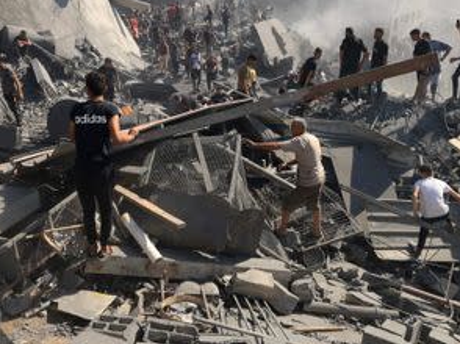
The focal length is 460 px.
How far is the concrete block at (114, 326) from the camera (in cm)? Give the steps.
Edge pixels: (92, 322), (137, 335)
Physical span ≈ 35.0 cm
Span in pixels = √((137 - 92)² + (335 - 322)²) = 47 px
Distance = focal length · physical span / span in pixels = 460 · 35.0 / 47 = 342.6 cm
